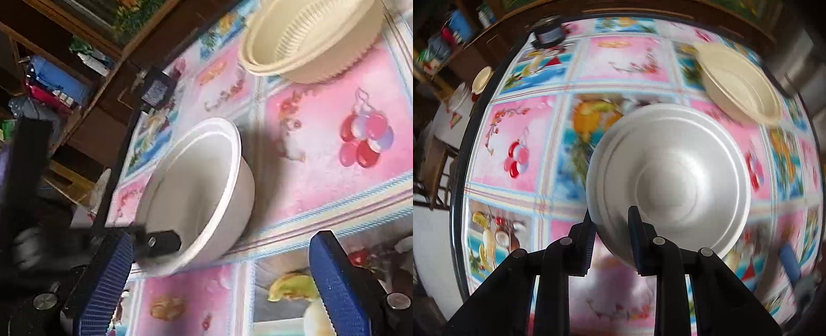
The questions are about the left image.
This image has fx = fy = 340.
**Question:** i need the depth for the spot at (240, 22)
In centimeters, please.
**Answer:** 44.1 cm

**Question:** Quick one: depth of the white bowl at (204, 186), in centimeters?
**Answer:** 28.6 cm

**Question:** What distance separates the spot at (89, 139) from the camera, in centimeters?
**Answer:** 165.5 cm

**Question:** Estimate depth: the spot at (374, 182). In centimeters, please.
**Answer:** 17.4 cm

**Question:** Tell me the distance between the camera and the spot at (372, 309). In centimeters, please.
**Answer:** 7.1 cm

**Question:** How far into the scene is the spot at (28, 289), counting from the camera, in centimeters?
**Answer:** 14.3 cm

